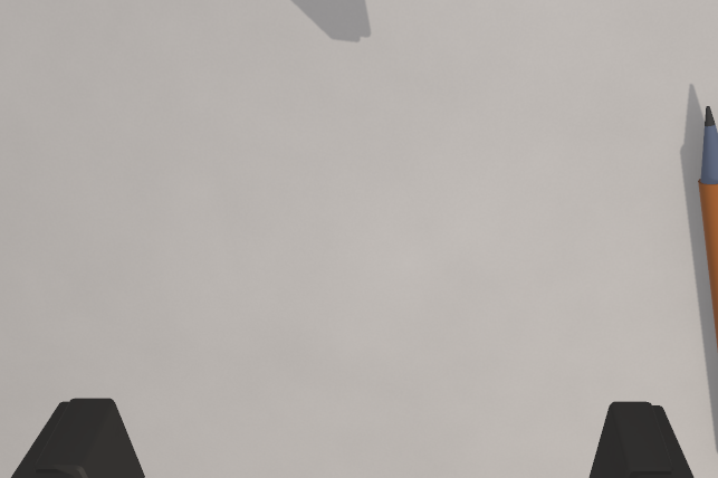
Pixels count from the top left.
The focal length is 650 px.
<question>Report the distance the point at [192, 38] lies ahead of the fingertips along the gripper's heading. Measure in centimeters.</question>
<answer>11.0 centimeters.</answer>
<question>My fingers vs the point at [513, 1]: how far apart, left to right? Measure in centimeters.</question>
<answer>3.7 centimeters right.</answer>
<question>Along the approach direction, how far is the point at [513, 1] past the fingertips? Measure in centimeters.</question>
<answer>10.5 centimeters.</answer>
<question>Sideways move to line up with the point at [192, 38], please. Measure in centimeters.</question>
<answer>5.8 centimeters left.</answer>
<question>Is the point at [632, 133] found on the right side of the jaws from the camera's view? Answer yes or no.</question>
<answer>Yes.</answer>
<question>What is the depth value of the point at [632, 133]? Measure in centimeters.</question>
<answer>19.4 centimeters.</answer>
